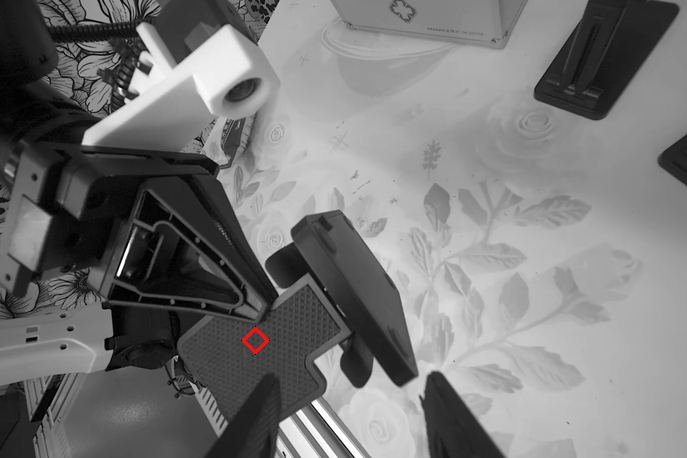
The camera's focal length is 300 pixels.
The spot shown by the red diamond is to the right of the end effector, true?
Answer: Nope
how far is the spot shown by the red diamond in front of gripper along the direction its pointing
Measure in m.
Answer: 0.046
